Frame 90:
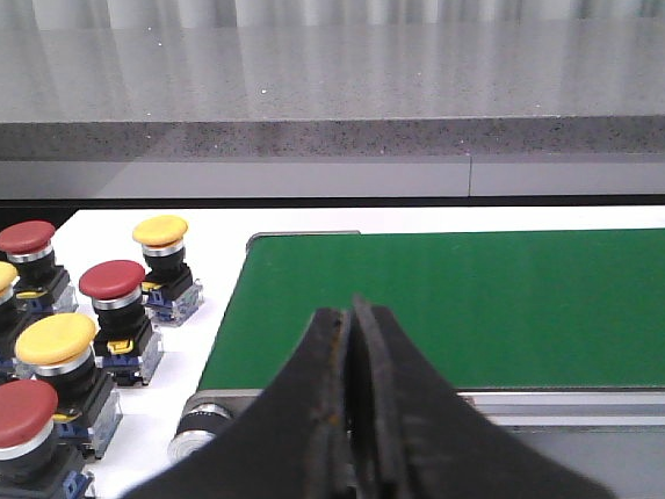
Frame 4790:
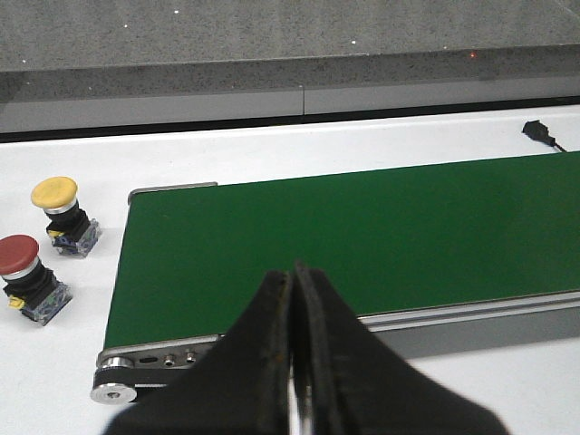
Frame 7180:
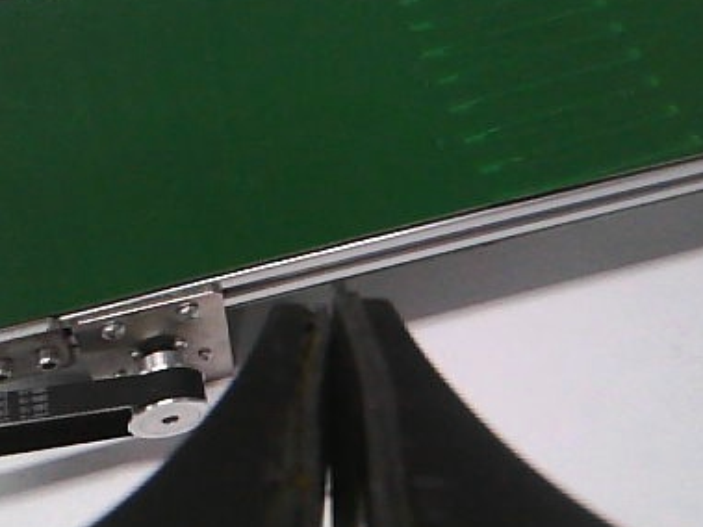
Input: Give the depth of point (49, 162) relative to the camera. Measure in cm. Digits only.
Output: 32.4
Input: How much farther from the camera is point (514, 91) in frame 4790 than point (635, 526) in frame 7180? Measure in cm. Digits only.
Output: 26.8
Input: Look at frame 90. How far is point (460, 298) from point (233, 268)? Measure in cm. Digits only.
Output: 23.5
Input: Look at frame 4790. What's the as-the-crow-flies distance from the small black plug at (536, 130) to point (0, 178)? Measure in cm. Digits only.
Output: 65.0
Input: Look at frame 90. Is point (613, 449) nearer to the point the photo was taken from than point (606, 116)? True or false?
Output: true
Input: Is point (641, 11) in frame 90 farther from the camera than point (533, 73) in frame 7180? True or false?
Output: true
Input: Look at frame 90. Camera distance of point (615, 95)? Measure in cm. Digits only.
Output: 57.6
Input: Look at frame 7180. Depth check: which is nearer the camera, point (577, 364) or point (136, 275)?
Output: point (136, 275)
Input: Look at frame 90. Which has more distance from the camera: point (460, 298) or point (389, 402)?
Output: point (460, 298)
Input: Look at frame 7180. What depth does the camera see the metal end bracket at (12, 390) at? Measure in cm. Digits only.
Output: 30.8
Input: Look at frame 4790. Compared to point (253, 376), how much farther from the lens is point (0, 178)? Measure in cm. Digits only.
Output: 45.4
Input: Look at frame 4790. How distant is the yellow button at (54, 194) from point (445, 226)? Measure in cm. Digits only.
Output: 33.6
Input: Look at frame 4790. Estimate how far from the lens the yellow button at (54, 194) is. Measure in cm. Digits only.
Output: 39.2
